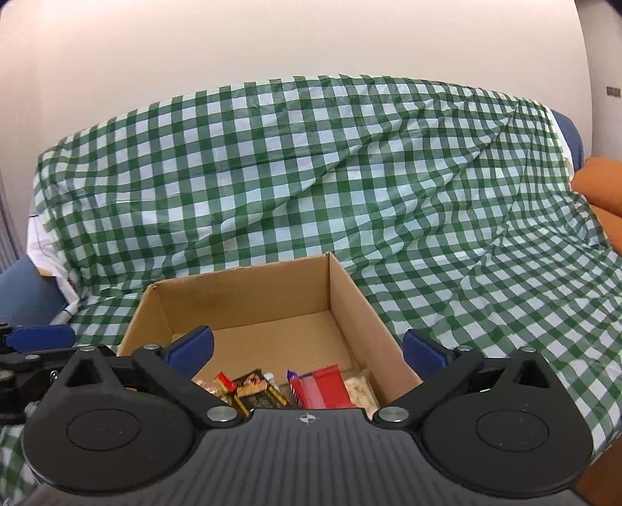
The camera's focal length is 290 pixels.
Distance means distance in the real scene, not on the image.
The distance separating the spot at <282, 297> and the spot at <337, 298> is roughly 9 cm.
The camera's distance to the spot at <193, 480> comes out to 4 cm.
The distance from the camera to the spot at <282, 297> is 45 cm.
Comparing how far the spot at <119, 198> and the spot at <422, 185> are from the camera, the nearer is the spot at <119, 198>.
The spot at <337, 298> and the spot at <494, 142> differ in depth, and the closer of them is the spot at <337, 298>.
